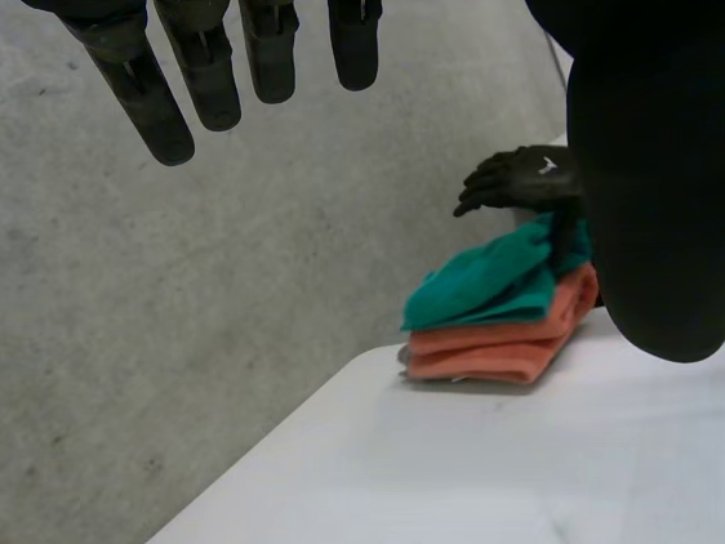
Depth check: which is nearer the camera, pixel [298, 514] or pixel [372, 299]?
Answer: Pixel [298, 514].
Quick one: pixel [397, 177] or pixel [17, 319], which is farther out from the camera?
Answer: Pixel [397, 177].
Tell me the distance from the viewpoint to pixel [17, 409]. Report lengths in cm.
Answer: Approximately 56.0cm.
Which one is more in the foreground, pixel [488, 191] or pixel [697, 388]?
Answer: Pixel [697, 388].
